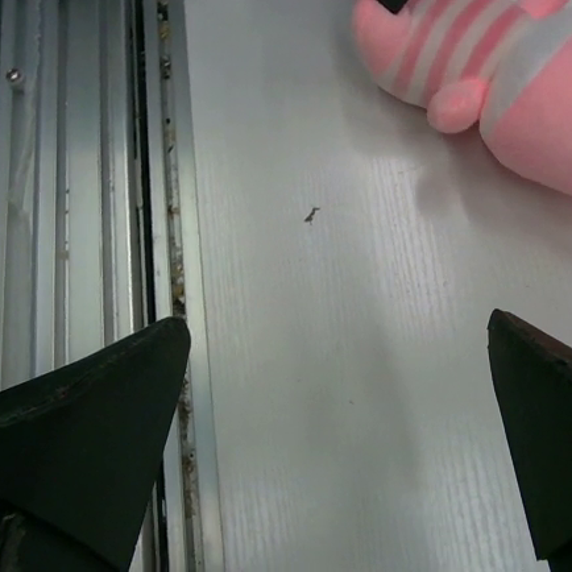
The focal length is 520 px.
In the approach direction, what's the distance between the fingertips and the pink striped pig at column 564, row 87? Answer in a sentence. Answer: Along the gripper's pointing direction, the pink striped pig at column 564, row 87 lies ahead of the fingertips by 14.4cm.
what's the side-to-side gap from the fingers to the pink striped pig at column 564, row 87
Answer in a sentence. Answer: Taken left-right from the claw, the pink striped pig at column 564, row 87 is located 10.8cm right.
